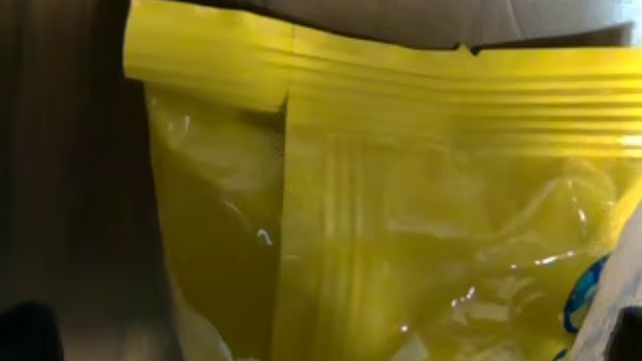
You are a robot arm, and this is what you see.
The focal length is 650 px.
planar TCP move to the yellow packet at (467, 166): 0.7 inches right / 1.3 inches up
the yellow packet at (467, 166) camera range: 3.0 inches
